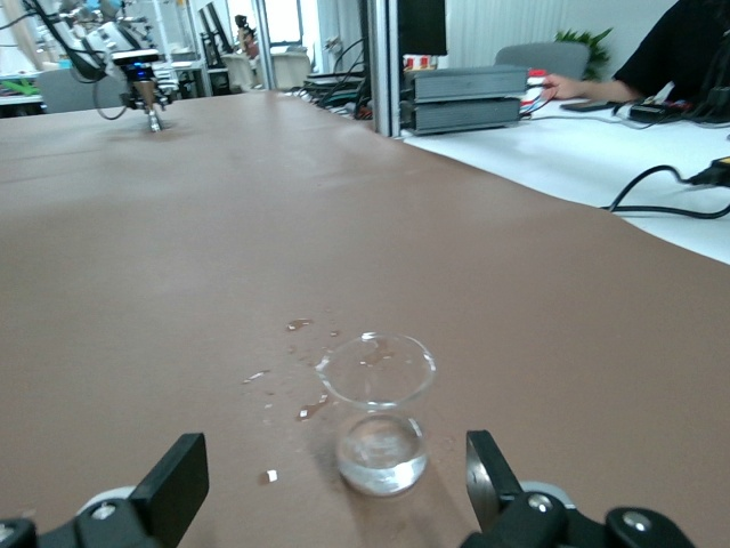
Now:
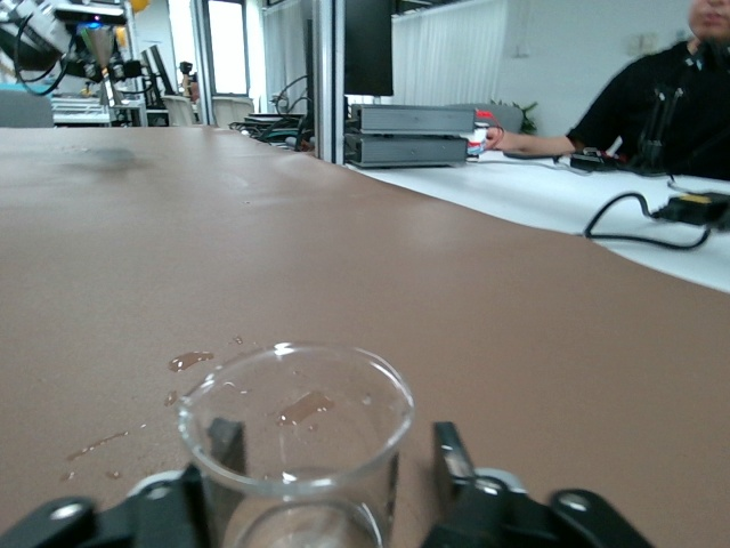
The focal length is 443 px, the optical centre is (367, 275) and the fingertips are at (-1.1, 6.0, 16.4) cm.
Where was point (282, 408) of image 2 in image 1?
[363, 356]
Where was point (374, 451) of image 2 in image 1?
[414, 389]
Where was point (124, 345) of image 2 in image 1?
[252, 314]
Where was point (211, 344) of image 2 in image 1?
[310, 313]
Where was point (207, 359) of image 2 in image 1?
[308, 323]
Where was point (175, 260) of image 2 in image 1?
[270, 244]
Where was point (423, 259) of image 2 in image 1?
[466, 237]
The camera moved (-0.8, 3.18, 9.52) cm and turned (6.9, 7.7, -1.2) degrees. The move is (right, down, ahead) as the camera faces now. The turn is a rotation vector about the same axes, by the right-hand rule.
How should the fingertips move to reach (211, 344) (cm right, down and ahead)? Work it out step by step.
Match in image 1: (310, 313)
Lens distortion: small
With the camera's turn undone = (310, 313) rotated by (-6.9, -7.7, 1.2) degrees = (245, 368)
Parallax in x = 245 − 211 = 34 px
Pixels from centre = 245 − 367 = -122 px
Depth = (focal length × move right − pixels from centre × move ahead) ÷ parallax = (443 × (-0.8) − (-122) × 9.52) ÷ 34 = (-354.4 − (-1161.44)) ÷ 34 = 807.04 ÷ 34 = 23.7 cm
Right of the camera = (x − centre x) × depth ÷ focal length = (211 − 367) × 23.7 ÷ 443 = -8.3 cm
Down from the camera = (y − centre y) × depth ÷ focal length = (344 − 275) × 23.7 ÷ 443 = 3.7 cm
From the fingertips = (right, down, depth) − fingertips = (-8.3, 3.7, 23.7) − (-1.1, 6.0, 16.4) = (-7.2, -2.3, 7.3) cm
If I closed now, would that point be between the fingertips? no
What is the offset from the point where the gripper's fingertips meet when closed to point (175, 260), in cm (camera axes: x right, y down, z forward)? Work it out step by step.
Match in image 1: (270, 244)
Lens distortion: small
With the camera's turn undone = (270, 244) rotated by (-6.9, -7.7, 1.2) degrees = (206, 295)
Parallax in y = 295 − 260 = 35 px
Pixels from centre = 295 − 275 = 20 px
Depth = (focal length × move down − pixels from centre × move ahead) ÷ parallax = (443 × 3.18 − 20 × 9.52) ÷ 35 = (1408.74 − 190.4) ÷ 35 = 1218.34 ÷ 35 = 34.8 cm
Right of the camera ≈ -15.3 cm
Down from the camera ≈ -1.2 cm
From the fingertips = (right, down, depth) − fingertips = (-15.3, -1.2, 34.8) − (-1.1, 6.0, 16.4) = (-14.2, -7.2, 18.4) cm
If I closed now, would that point be between the fingertips? no
